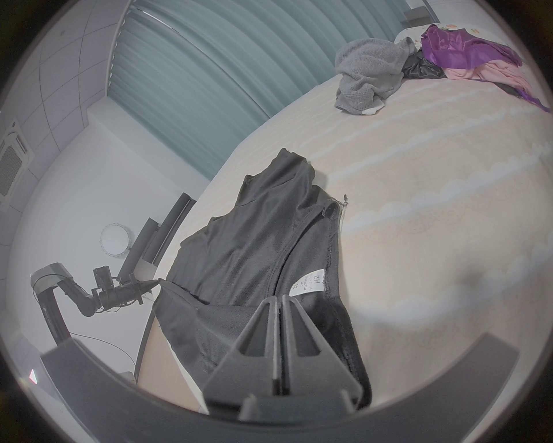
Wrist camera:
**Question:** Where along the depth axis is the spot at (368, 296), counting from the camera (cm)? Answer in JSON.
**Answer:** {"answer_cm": 8.7}

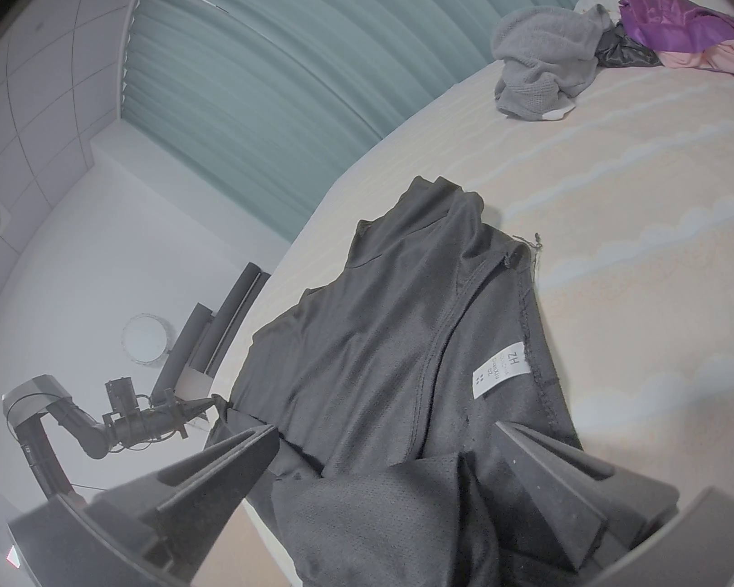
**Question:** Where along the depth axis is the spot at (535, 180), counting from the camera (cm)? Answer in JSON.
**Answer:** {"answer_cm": 16.0}

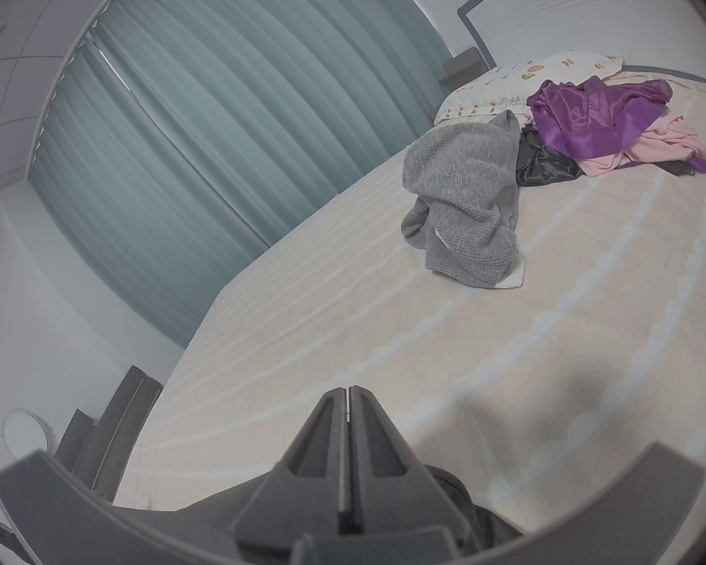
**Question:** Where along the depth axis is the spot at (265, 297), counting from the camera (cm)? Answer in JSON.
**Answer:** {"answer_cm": 59.3}

